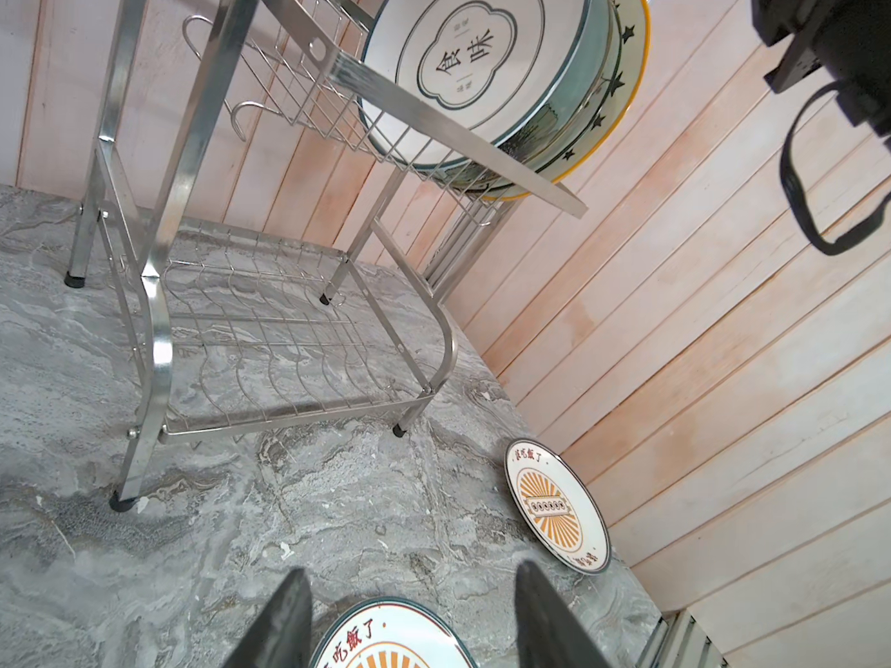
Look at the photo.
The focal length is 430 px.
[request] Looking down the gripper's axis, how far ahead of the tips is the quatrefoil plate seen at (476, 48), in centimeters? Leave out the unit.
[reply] 34.5
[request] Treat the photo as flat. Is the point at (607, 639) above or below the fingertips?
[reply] below
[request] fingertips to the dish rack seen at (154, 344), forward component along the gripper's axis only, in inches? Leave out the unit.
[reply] 6.6
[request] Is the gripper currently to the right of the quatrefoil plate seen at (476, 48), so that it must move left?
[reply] nope
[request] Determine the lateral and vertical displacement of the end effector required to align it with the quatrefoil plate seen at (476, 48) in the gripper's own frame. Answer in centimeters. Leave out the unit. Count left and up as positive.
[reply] [-4.9, 12.4]
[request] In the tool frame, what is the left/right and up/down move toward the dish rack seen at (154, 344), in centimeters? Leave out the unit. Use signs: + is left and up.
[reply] [15.5, -3.2]
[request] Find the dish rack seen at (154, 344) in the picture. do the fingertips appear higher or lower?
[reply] lower
